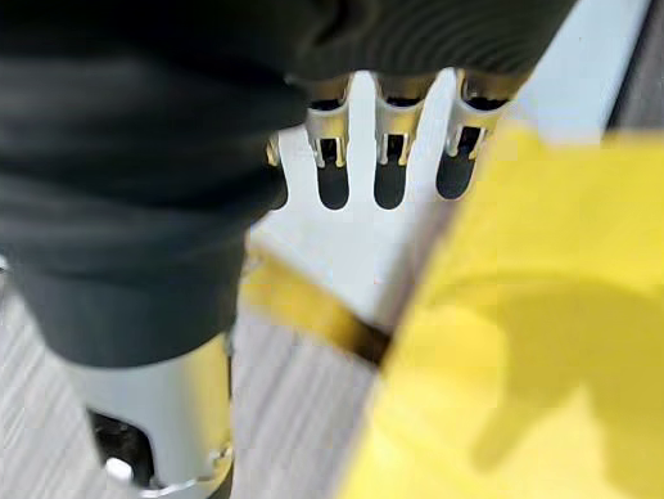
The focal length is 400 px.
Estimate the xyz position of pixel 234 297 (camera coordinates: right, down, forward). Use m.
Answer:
(-0.016, 0.008, 0.066)

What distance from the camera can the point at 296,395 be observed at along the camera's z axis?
0.915 m

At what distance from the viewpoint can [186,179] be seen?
0.159 ft

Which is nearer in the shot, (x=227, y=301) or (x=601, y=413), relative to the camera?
(x=227, y=301)

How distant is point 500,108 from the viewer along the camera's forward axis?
0.406 ft

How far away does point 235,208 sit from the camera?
0.179ft

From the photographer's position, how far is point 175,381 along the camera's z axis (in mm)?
59

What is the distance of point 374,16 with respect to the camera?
0.059 metres

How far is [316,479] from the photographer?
794 millimetres

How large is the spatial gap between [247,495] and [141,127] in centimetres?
100.5

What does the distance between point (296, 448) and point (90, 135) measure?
0.927m

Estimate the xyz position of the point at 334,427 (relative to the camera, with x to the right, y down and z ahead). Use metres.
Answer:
(0.006, 0.377, 0.832)

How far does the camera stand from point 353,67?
0.248 feet

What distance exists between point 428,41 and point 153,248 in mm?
53

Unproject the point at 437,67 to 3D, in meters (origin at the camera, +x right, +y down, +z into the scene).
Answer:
(0.019, -0.033, 0.077)

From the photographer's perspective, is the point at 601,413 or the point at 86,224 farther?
the point at 601,413

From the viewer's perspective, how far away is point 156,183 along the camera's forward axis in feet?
0.153

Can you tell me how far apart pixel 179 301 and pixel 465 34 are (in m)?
0.059

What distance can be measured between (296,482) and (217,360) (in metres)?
0.888

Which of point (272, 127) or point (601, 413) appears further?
point (601, 413)
